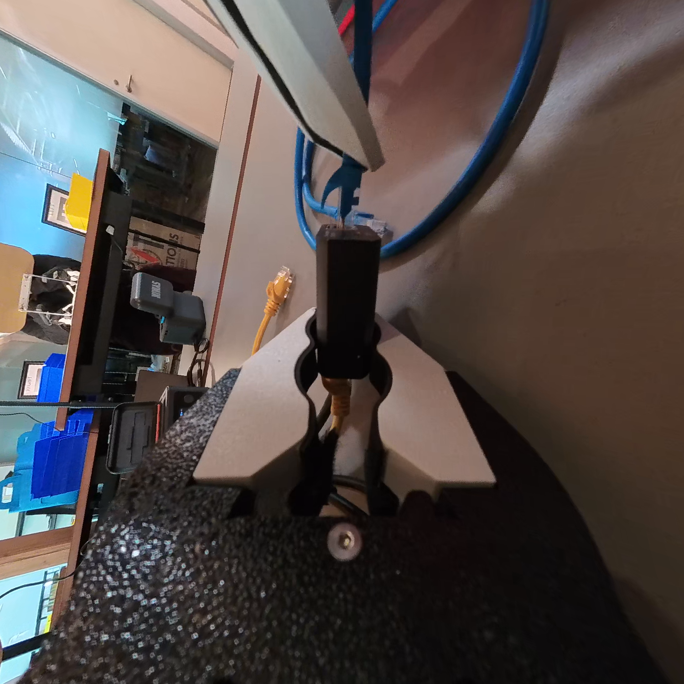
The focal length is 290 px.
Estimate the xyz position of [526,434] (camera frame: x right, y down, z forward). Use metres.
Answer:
(0.060, 0.030, 0.093)

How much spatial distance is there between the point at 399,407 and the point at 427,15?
0.678 feet

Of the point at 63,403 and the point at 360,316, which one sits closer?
the point at 360,316

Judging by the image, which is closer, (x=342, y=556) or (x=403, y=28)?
(x=342, y=556)

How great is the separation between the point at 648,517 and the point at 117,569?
0.382 ft

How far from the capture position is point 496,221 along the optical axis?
4.33 inches

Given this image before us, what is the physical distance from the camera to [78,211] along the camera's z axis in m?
1.39

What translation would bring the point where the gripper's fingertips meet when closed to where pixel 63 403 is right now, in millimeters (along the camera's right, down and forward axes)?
(-1154, 268, 1037)

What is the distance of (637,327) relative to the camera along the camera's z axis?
77 millimetres

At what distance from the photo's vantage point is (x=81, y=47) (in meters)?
2.66

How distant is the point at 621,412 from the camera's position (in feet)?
0.25

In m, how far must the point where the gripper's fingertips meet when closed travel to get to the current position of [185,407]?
0.25

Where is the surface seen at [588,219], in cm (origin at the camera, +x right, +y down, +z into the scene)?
(7.6, -3.8, 8.8)

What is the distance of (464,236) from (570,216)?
0.04 m

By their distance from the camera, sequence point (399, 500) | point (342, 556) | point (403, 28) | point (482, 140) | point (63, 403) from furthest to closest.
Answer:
point (63, 403) → point (403, 28) → point (482, 140) → point (399, 500) → point (342, 556)

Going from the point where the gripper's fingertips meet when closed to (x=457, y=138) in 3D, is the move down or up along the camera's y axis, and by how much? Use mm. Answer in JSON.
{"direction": "up", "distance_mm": 76}

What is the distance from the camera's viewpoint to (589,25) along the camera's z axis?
0.10 metres

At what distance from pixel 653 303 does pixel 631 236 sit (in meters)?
0.02

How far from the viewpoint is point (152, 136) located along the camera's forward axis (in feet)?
10.23

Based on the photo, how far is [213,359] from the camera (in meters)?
0.36

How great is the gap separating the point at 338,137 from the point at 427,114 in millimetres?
81

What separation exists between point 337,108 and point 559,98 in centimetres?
7.8

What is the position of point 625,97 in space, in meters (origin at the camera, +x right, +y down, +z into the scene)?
(0.084, -0.072, 0.085)

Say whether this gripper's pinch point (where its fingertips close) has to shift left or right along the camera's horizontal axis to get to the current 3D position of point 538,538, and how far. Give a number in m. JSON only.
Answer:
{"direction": "right", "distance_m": 0.037}

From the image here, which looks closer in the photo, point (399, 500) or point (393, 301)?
point (399, 500)

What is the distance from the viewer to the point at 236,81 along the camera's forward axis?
467 mm

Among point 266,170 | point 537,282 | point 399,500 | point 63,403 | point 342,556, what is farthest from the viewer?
point 63,403
